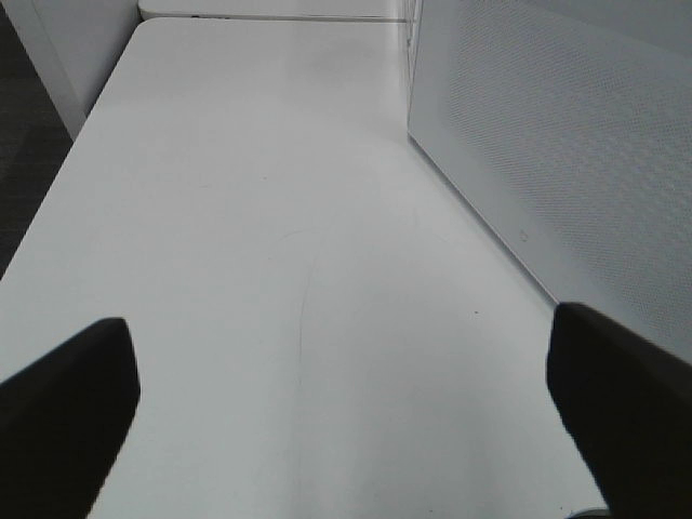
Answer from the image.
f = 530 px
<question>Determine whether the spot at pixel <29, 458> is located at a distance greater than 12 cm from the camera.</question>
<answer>No</answer>
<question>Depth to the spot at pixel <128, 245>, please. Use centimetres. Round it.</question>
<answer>47 cm</answer>
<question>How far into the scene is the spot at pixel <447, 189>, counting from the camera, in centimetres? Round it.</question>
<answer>52 cm</answer>
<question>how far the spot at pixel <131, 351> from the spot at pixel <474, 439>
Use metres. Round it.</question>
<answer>0.30 m</answer>
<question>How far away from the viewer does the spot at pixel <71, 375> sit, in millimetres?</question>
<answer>93 mm</answer>
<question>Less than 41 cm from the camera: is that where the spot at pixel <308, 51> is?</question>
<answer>No</answer>
